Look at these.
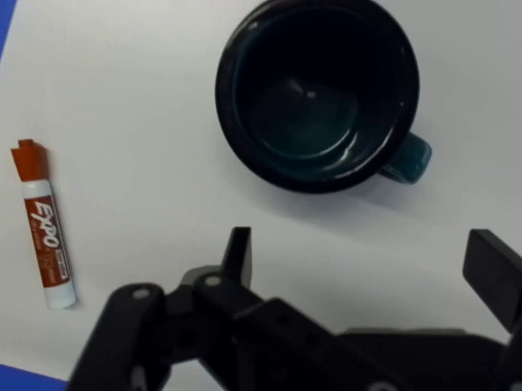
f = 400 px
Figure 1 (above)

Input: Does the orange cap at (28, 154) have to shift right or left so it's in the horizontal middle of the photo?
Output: right
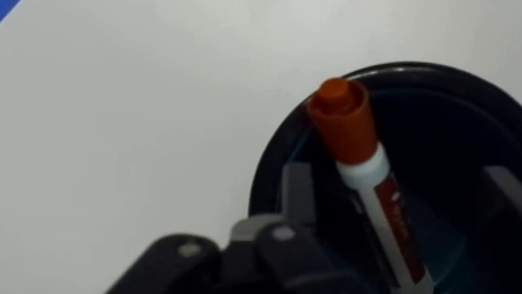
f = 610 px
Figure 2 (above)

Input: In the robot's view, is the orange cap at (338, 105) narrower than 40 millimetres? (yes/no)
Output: yes
